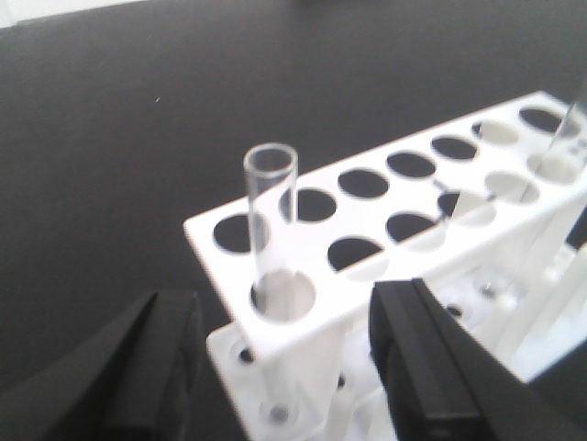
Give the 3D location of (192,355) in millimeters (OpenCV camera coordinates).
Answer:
(-20, 35, 102)

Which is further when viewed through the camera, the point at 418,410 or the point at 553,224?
the point at 553,224

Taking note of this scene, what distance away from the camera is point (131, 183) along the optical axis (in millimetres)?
351

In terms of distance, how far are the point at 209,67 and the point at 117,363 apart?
45.6 centimetres

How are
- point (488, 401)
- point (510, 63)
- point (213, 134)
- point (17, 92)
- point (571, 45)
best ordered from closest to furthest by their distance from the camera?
1. point (488, 401)
2. point (213, 134)
3. point (17, 92)
4. point (510, 63)
5. point (571, 45)

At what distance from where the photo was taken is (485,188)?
20.3cm

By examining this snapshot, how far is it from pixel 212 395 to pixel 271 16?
1.712ft

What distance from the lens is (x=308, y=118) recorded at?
0.42m

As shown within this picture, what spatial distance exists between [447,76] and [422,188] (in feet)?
1.09

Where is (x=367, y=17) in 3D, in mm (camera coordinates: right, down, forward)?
(115, -247, 613)

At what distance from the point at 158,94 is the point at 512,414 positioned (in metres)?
0.44

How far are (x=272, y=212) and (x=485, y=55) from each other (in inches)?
19.31

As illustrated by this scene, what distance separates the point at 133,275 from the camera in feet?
0.93

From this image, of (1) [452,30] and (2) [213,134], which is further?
(1) [452,30]

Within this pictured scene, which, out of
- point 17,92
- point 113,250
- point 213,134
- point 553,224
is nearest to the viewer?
point 553,224

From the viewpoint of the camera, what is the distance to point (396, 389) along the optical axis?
0.287 ft

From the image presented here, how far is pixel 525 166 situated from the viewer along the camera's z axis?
21.6cm

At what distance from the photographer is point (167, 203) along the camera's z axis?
33.4 centimetres

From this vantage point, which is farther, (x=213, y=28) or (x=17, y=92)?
(x=213, y=28)

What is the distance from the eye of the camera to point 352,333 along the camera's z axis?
0.23 meters

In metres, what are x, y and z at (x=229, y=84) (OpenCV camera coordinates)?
(-0.054, -0.120, 0.470)

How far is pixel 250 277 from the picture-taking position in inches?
6.50

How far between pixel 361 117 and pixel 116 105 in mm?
235
